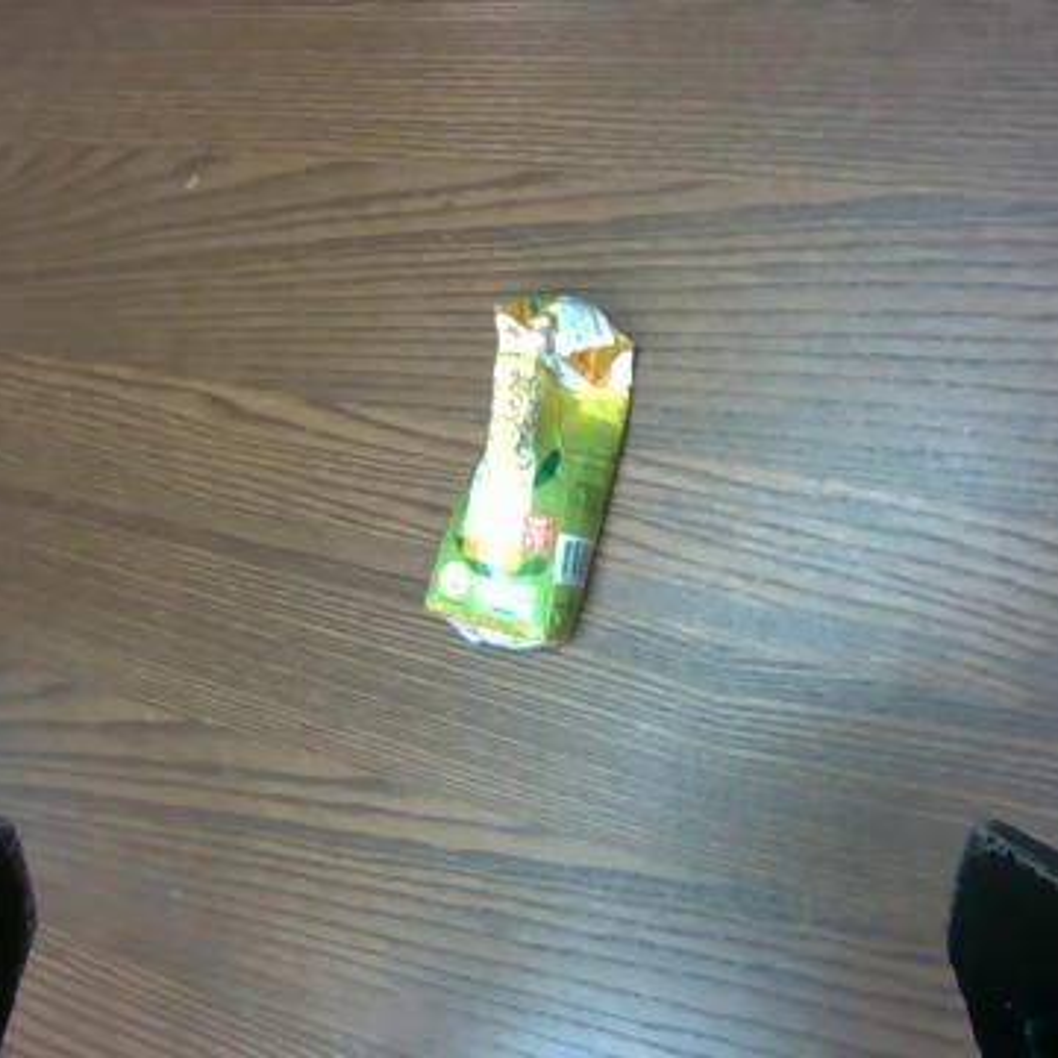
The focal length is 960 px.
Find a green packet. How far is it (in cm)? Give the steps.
Pixel: (509, 574)
Endpoints: (484, 459), (610, 491)
Apparent size = √((610 - 484)² + (491 - 459)²) = 130 px
Physical size ≈ 5.4 cm
Distance from the camera = focal length · physical size / apparent size = 960 · 5.4 / 130 = 39.9 cm
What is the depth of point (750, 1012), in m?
0.365
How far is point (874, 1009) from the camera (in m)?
0.351
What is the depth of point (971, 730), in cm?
35.1
